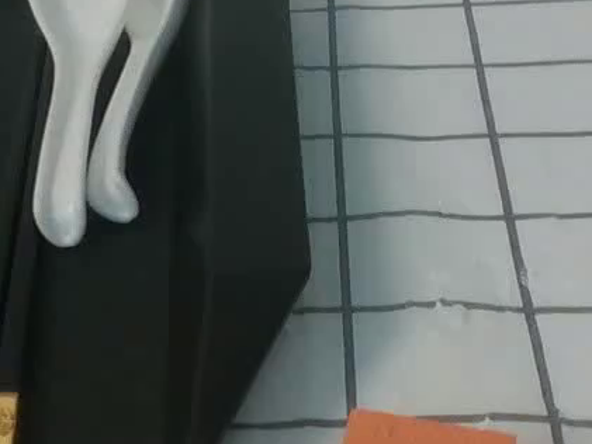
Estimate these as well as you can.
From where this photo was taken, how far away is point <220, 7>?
around 16.5 inches
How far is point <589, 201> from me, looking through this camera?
around 15.2 inches
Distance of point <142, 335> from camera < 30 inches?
yes
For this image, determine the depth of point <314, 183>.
around 15.5 inches
